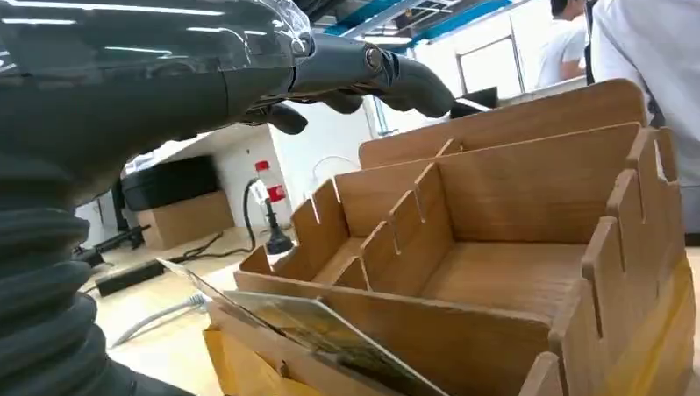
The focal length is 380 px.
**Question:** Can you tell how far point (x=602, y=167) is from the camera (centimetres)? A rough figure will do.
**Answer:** 16

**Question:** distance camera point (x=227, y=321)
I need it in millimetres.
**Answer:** 200

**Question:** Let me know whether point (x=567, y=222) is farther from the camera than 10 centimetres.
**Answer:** Yes.

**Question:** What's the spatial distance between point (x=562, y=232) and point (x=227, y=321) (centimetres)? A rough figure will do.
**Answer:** 18

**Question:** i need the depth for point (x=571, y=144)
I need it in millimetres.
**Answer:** 164

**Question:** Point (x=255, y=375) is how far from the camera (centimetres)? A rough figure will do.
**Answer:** 19

